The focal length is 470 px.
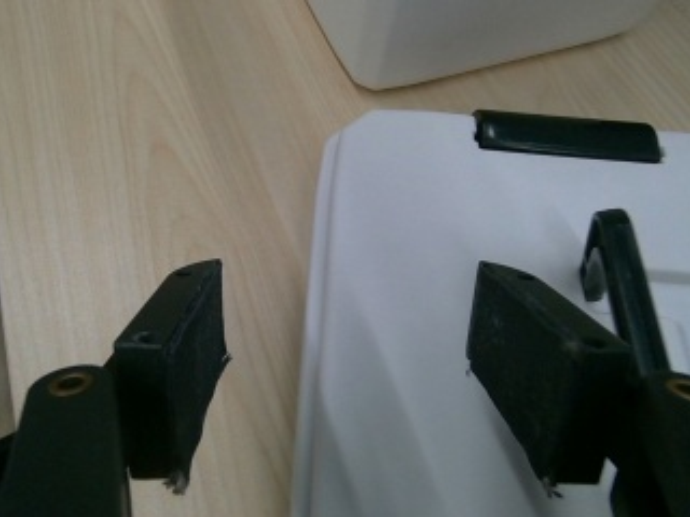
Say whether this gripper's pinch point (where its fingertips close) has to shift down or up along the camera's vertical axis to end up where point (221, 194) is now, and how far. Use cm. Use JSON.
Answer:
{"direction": "up", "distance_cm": 3.2}

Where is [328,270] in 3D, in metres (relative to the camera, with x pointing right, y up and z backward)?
(-0.005, -0.004, -0.149)

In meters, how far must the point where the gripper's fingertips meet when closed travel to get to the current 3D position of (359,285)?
0.035

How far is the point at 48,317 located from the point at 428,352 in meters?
0.129

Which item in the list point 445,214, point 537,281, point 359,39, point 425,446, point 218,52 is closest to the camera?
point 537,281

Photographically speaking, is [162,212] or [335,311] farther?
[162,212]

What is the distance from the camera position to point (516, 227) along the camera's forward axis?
0.162 meters

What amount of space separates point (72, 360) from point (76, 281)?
2.9cm

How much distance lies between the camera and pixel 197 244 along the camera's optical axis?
175 millimetres

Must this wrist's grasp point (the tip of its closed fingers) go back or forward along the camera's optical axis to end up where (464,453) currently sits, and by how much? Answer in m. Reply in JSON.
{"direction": "forward", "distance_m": 0.018}

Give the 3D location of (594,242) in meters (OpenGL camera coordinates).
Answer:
(0.068, 0.005, -0.136)

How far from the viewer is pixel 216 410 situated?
0.151 meters

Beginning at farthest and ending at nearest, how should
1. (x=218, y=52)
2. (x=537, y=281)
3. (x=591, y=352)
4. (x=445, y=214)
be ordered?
(x=218, y=52), (x=445, y=214), (x=537, y=281), (x=591, y=352)

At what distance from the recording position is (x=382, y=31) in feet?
0.592

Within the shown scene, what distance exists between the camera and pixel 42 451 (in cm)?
5.2

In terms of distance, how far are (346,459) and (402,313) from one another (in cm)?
4.5

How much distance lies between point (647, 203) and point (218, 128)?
166mm

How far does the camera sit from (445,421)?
133 millimetres

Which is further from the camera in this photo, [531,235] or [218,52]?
[218,52]

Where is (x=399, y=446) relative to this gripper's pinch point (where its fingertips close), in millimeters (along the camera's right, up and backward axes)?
(16, -45, -16)

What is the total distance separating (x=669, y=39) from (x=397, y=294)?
8.74 inches

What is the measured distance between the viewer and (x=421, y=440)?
0.130 meters

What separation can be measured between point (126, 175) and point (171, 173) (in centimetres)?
1.8

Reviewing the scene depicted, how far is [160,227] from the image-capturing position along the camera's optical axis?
0.175 m

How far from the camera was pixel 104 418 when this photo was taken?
5.8cm

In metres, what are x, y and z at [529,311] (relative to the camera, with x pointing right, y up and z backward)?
(0.031, -0.009, -0.083)

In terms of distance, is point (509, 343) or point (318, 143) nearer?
point (509, 343)
